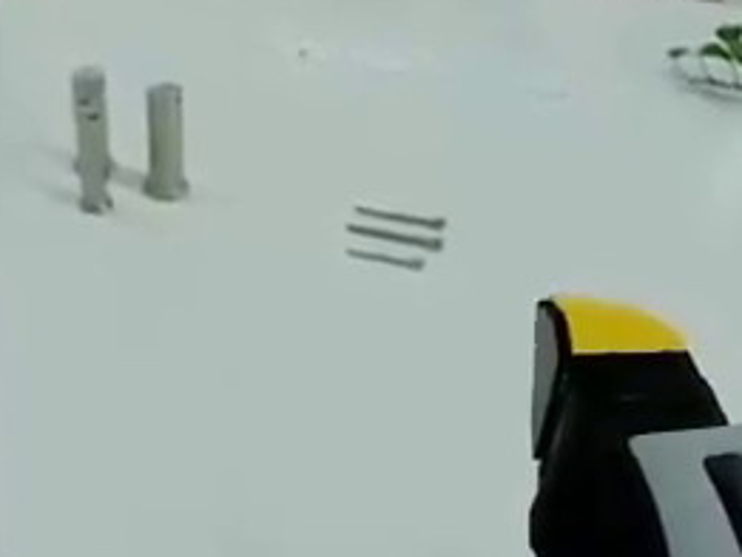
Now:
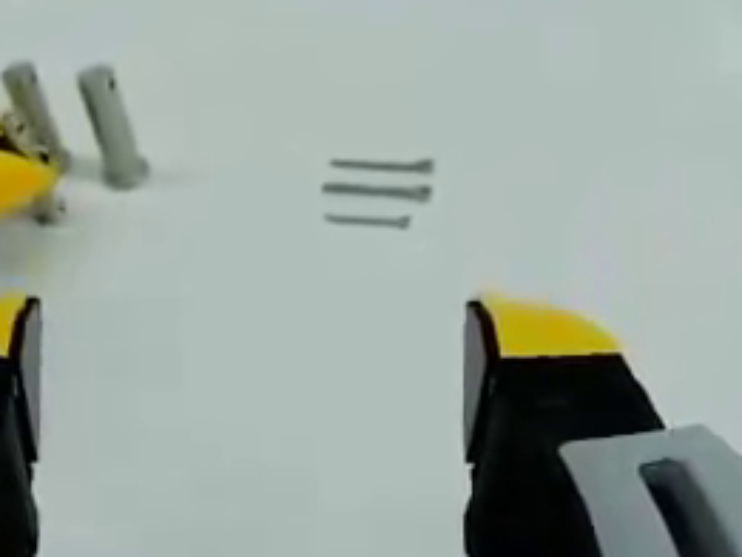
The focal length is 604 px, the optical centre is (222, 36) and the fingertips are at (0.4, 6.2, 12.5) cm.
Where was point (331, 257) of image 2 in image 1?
[350, 287]
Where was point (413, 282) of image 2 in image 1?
[425, 318]
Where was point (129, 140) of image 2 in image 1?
[178, 156]
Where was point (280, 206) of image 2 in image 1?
[305, 236]
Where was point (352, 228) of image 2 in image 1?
[370, 264]
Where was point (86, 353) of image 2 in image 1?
[115, 336]
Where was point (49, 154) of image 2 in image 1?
[106, 154]
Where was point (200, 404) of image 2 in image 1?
[225, 390]
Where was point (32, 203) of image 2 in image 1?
[82, 196]
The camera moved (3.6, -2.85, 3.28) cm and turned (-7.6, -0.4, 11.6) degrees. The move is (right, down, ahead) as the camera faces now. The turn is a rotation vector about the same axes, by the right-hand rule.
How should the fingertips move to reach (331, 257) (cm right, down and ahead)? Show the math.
In image 1: (350, 287)
Lens distortion: large, but it mostly cancels out here
Corrected for the turn = (350, 287) rotated by (7.6, 0.4, -11.6) degrees = (387, 169)
Shift in y = 169 - 257 = -88 px
Pixels from centre = 169 - 36 = 133 px
Depth = (focal length * move down - pixels from centre * move ahead) / shift = (604 * (-2.85) - 133 * 3.28) / (-88) = (-1721.4 - 436.24) / (-88) = -2157.64 / (-88) = 24.5 cm
Right of the camera ≈ 4.7 cm
Down from the camera ≈ 9.5 cm
From the fingertips = (right, down, depth) - fingertips = (4.7, 9.5, 24.5) - (0.4, 6.2, 12.5) = (4.3, 3.3, 12.0) cm
Between the fingers? no
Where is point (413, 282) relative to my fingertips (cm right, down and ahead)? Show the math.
In image 1: (425, 318)
Lens distortion: large, but it mostly cancels out here
Corrected for the turn = (425, 318) rotated by (7.6, 0.4, -11.6) degrees = (463, 183)
Shift in y = 183 - 282 = -99 px
Pixels from centre = 183 - 36 = 147 px
Depth = (focal length * move down - pixels from centre * move ahead) / shift = (604 * (-2.85) - 147 * 3.28) / (-99) = (-1721.4 - 482.16) / (-99) = -2203.56 / (-99) = 22.3 cm
Right of the camera ≈ 7.7 cm
Down from the camera ≈ 10.0 cm
From the fingertips = (right, down, depth) - fingertips = (7.7, 10.0, 22.3) - (0.4, 6.2, 12.5) = (7.3, 3.8, 9.8) cm
Between the fingers? no
